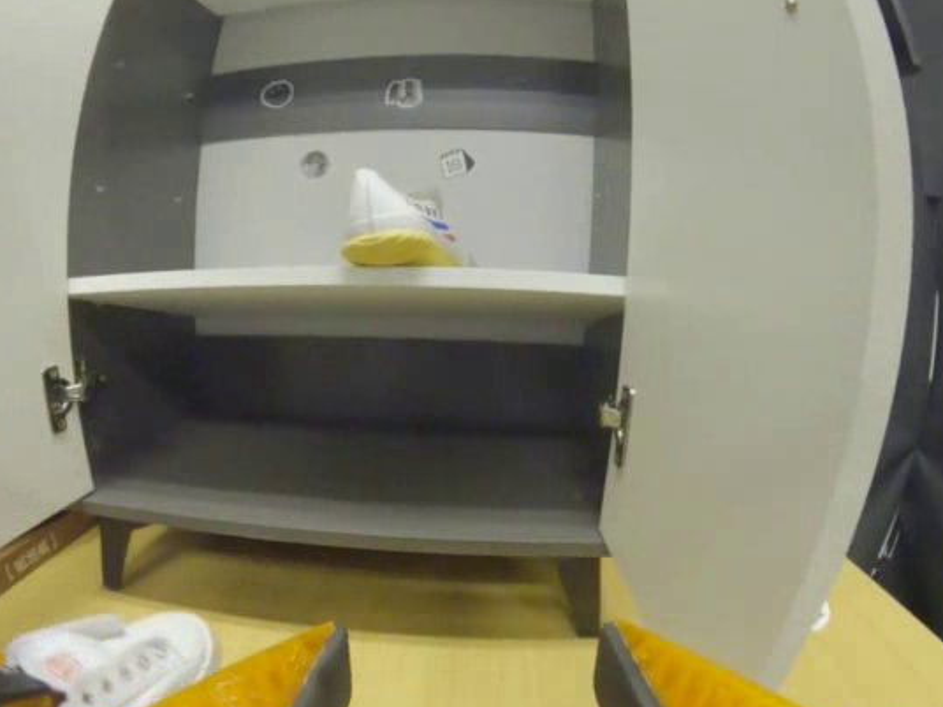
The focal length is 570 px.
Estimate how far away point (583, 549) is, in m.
0.45
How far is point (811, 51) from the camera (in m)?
0.12
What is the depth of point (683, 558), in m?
0.26
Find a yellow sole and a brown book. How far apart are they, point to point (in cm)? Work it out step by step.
Yellow sole: pixel (387, 247), depth ≈ 36.2 cm
Brown book: pixel (51, 537), depth ≈ 54.9 cm
Offset across the image ≈ 54.7 cm
Depth offset = 54.9 - 36.2 = 18.7 cm
Distance = sqrt(offset across the image^2 + depth offset^2) = sqrt(54.7^2 + 18.7^2) = 57.8 cm
